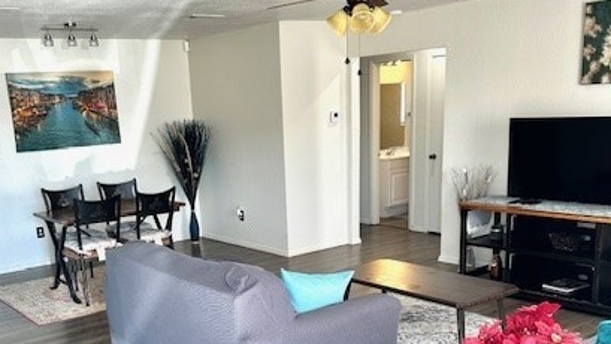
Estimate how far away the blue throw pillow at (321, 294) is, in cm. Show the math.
Opposite edges: (280, 277), (353, 278)
True size: about 35.1 cm
Size in the image = sqrt((353 - 280)^2 + (278 - 277)^2) = 73 px
Focal length: about 650 px
Distance from the camera = focal length * true size / size in the image = 650 * 35.1 / 73 = 312.5 cm
